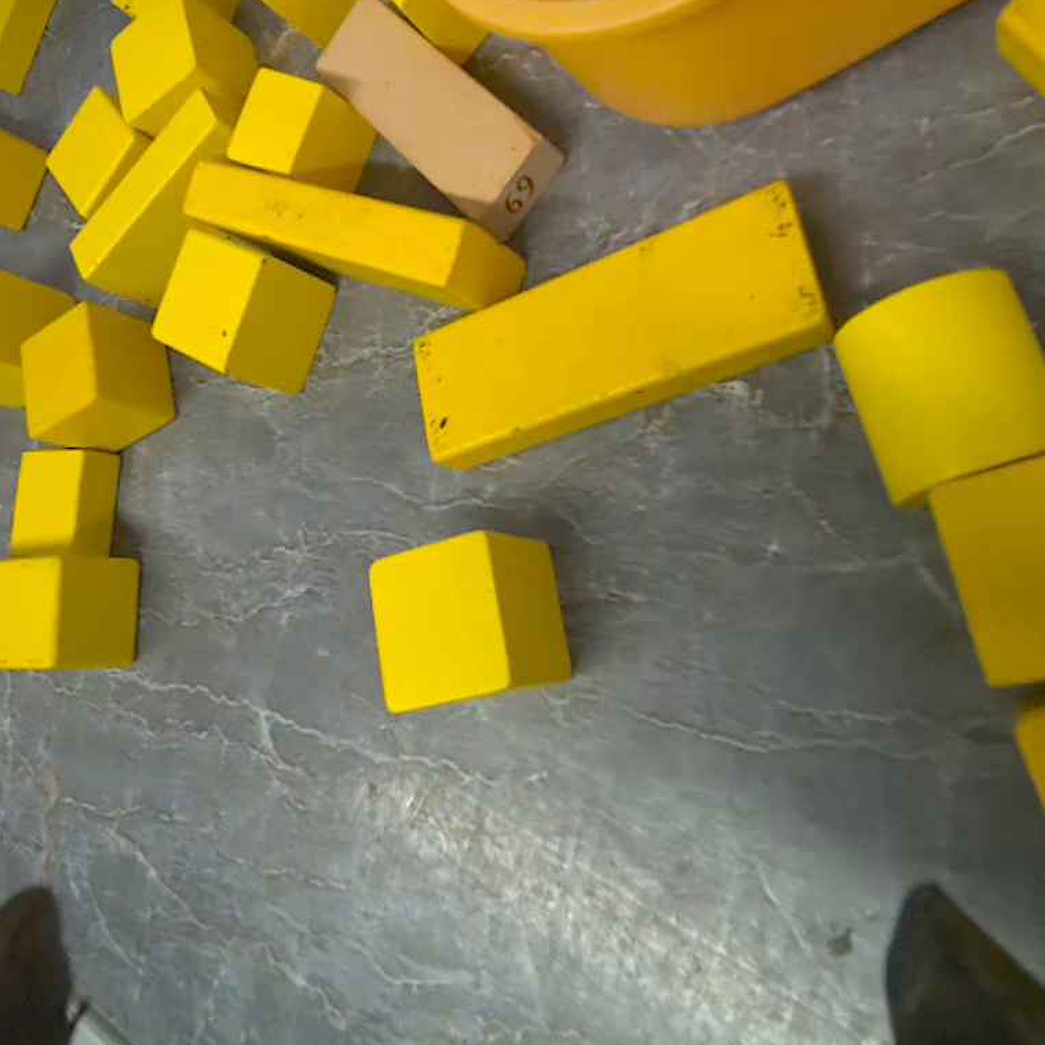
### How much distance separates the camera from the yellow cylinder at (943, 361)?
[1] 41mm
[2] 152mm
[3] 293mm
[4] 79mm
[2] 152mm

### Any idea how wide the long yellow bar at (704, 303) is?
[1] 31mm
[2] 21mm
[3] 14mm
[1] 31mm

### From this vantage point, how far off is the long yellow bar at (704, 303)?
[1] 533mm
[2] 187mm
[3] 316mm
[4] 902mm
[2] 187mm

